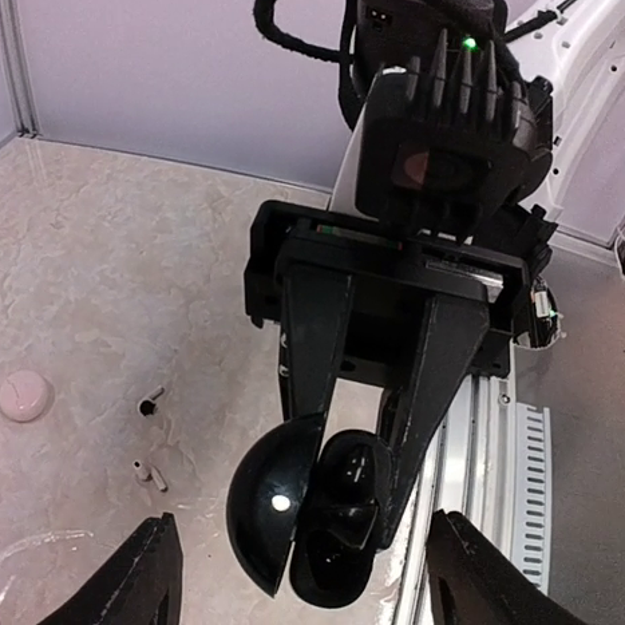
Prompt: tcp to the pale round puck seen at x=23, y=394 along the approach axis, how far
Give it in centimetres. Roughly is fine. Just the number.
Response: 23

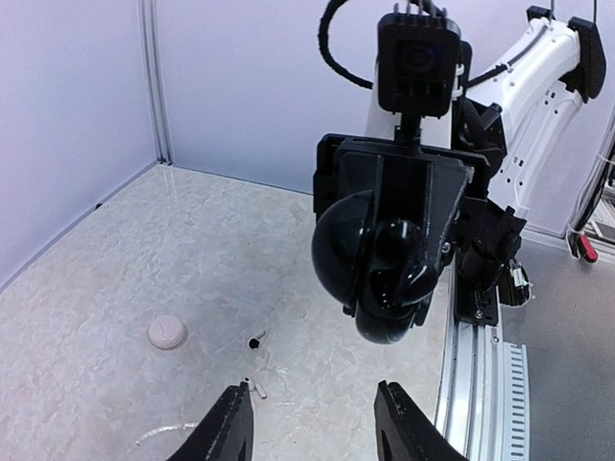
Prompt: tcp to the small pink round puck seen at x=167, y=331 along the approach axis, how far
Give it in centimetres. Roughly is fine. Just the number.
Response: 24

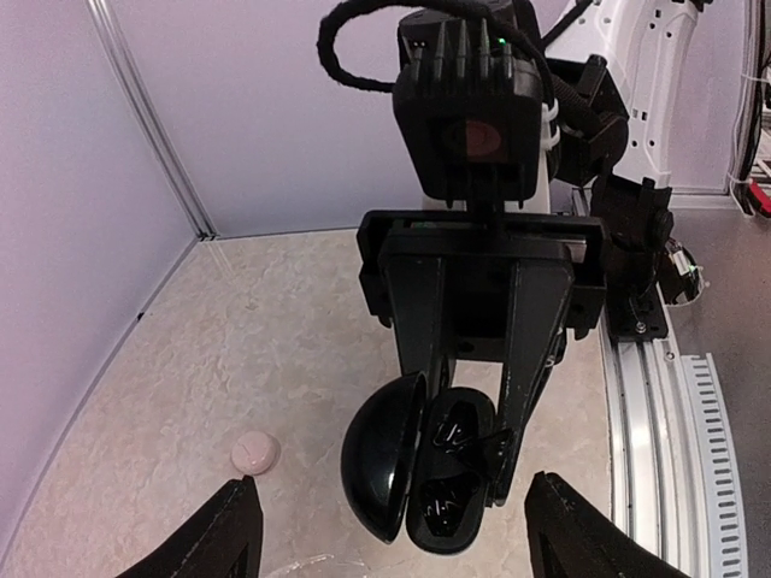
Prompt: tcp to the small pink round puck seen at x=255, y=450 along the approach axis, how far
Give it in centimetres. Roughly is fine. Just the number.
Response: 23

